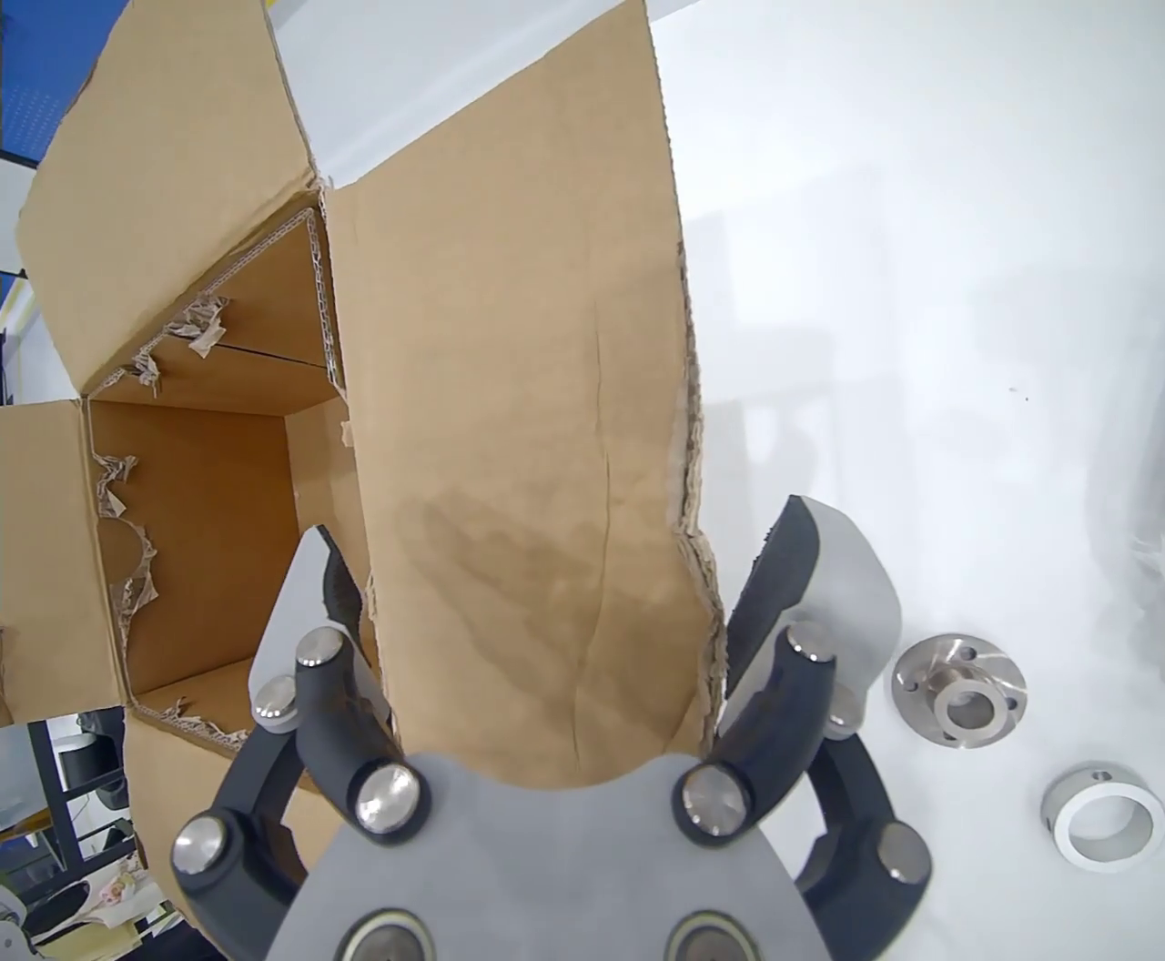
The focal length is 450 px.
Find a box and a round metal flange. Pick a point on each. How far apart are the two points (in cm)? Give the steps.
Box: pixel (499, 291), depth ≈ 12.5 cm
Round metal flange: pixel (960, 692), depth ≈ 19.4 cm
Difference in the image plane ≈ 24.8 cm
Depth difference = 19.4 − 12.5 = 6.9 cm
Distance = √(difference in the image plane² + depth difference²) = √(24.8² + 6.9²) = 25.7 cm
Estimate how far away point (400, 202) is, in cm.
13.8
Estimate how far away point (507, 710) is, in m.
0.134
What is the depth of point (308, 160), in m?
0.148
